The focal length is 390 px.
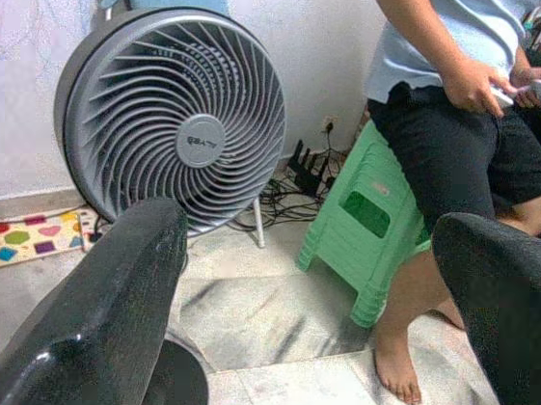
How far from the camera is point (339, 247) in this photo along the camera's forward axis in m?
1.169

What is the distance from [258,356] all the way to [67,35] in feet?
3.162

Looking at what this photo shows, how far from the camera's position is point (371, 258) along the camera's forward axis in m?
1.090

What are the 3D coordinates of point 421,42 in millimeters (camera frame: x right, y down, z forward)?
(317, -334, 805)

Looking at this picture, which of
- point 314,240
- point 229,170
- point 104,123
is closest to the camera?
point 104,123

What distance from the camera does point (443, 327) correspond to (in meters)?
1.237

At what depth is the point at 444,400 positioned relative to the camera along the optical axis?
101.5 centimetres

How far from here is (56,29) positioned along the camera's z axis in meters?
1.017

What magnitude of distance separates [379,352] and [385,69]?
2.397ft

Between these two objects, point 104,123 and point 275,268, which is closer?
point 104,123

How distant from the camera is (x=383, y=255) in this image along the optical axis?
1.063 meters

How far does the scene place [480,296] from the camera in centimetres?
8.1

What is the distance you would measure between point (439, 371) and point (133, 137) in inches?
42.12

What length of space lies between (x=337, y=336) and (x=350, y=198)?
394 millimetres

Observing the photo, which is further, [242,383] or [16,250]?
[16,250]

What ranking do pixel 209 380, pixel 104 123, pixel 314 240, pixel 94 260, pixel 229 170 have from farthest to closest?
pixel 314 240 > pixel 209 380 > pixel 229 170 > pixel 104 123 > pixel 94 260

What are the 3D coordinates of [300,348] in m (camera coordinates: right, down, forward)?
(0.080, 0.387, 1.039)

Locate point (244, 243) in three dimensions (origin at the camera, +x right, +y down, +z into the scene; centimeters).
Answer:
(-8.7, 13.8, 133.2)

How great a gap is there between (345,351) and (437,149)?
588 mm

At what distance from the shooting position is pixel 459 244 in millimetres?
89

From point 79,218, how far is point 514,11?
1305 mm

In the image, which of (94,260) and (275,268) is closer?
(94,260)

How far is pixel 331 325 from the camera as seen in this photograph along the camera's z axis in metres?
1.131
